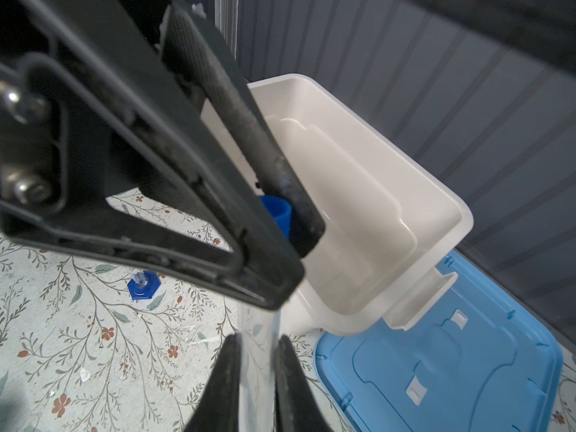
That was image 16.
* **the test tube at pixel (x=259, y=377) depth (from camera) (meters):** 0.08
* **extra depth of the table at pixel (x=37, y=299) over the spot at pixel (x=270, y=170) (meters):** 0.21
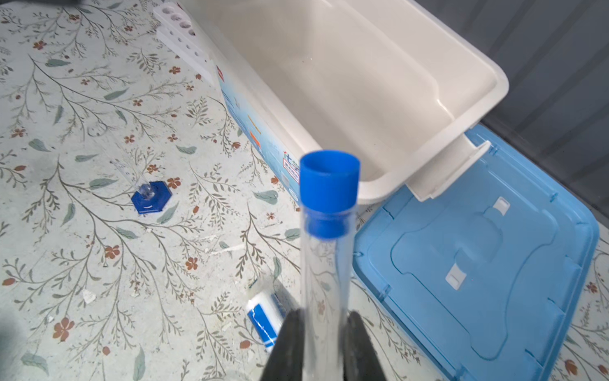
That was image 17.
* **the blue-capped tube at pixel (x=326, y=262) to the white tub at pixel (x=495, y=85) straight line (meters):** 0.29
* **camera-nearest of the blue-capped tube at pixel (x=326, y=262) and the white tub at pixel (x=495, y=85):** blue-capped tube
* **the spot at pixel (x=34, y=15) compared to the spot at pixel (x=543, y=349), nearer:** spot at pixel (x=543, y=349)
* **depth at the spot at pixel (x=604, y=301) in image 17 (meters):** 0.35
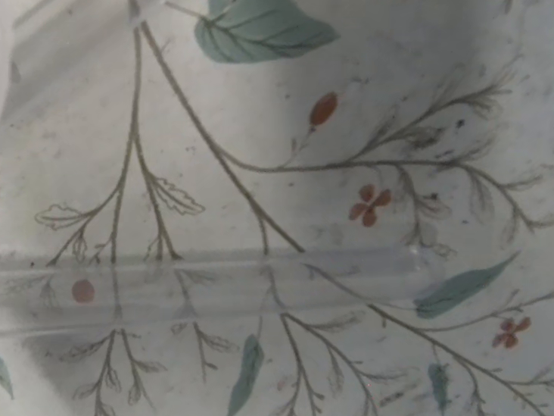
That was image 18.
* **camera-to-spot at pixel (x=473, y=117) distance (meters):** 0.16
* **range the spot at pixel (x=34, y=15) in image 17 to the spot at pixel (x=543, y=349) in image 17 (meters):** 0.88
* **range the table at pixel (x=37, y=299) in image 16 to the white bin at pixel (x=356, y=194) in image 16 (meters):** 0.48
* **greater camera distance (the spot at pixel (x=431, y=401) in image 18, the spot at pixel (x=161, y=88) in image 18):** spot at pixel (x=431, y=401) in image 18
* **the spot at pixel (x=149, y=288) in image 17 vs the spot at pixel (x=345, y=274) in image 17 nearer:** spot at pixel (x=345, y=274) in image 17
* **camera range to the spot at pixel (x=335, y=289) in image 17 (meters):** 0.08
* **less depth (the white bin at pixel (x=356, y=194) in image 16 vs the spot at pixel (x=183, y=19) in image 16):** spot at pixel (x=183, y=19) in image 16
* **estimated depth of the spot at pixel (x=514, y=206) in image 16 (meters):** 0.44
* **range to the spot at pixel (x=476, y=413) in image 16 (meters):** 0.35
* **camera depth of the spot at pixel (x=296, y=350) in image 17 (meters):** 0.08
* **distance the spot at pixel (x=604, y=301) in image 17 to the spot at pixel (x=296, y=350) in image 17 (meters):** 0.50
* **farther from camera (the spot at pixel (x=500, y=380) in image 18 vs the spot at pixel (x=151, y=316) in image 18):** spot at pixel (x=500, y=380) in image 18
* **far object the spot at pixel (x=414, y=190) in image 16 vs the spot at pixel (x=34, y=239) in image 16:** spot at pixel (x=414, y=190) in image 16
